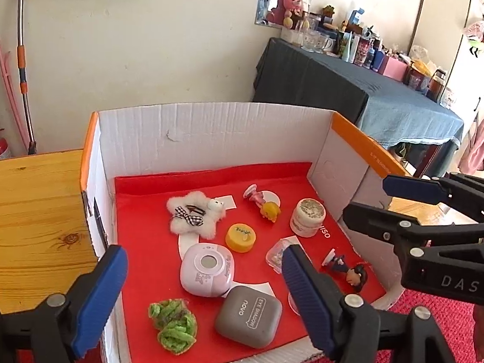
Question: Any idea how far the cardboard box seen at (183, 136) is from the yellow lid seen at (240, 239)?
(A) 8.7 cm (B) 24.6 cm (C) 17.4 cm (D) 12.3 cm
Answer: (D)

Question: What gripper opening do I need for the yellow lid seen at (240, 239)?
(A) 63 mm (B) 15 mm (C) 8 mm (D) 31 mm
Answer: (D)

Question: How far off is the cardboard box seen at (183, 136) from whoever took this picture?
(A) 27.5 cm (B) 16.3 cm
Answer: (A)

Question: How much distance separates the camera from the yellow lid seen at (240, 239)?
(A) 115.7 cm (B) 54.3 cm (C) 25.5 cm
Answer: (C)

